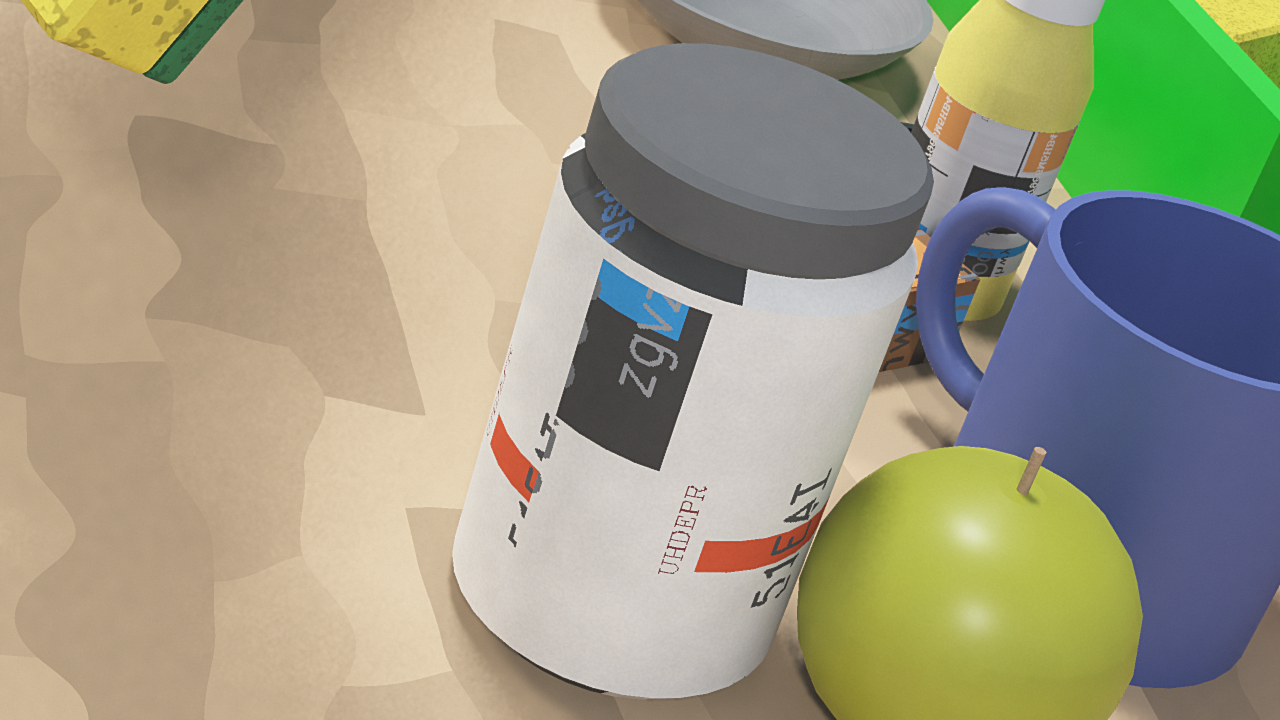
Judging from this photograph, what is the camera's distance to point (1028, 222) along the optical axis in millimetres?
547

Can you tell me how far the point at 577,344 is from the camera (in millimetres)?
431

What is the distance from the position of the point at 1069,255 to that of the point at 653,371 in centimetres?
15.7

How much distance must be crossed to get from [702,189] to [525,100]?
29.0cm

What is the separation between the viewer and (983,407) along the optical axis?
20.85 inches

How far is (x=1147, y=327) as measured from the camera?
0.56 meters

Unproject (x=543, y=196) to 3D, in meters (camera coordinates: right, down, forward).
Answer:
(-0.027, -0.046, 0.642)

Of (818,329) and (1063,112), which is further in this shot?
(1063,112)

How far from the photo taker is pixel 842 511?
1.523 feet

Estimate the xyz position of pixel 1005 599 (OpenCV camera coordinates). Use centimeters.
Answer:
(7.1, 4.6, 43.8)

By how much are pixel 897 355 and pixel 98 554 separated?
23.5 centimetres

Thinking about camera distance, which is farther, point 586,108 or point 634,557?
point 586,108

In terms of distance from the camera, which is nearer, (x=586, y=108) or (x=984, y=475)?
(x=984, y=475)

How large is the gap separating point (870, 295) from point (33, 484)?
0.600ft

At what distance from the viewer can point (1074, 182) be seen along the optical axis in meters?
0.73

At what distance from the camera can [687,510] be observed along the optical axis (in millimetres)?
438

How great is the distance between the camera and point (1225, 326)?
1.832 ft
